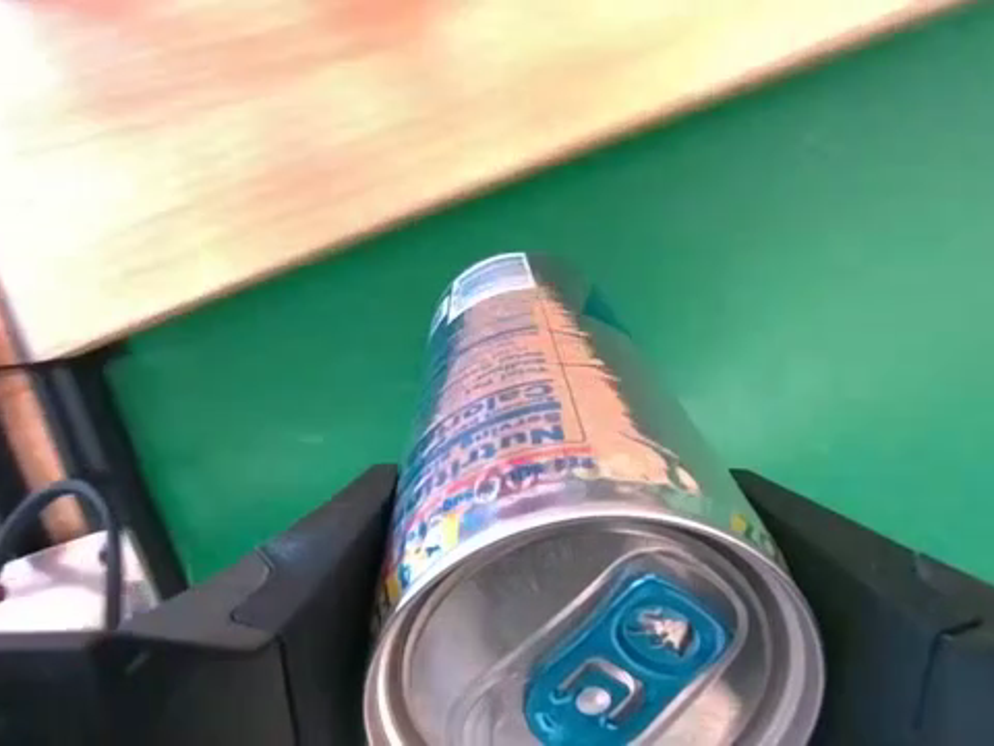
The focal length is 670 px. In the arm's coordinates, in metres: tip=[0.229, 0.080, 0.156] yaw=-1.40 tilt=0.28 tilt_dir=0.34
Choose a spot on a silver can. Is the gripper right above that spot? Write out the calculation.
Silver can: at (601, 622)
Going straight down, the gripper lands at: (564, 497)
Error right in the picture ≈ 0.002 m
Error up in the picture ≈ -0.004 m
Picture right, in the arm's axes = (cos(yaw), sin(yaw)) = (cos(-1.40), sin(-1.40)) = (0.170, -0.985)
Picture up, in the arm's axes = (-sin(yaw), cos(yaw)) = (0.985, 0.170)
Move = error right · picture right + error up · picture up = 0.002 · (0.170, -0.985) + (-0.004) · (0.985, 0.170) = (-0.004, -0.003) m
Target = tip + move = (0.229, 0.080) + (-0.004, -0.003) = (0.225, 0.077) m
Distance to move = √((-0.004)² + (-0.003)²) = 0.005 m
Lined up (within 0.02 m)? 0.005 < 0.02, so yes
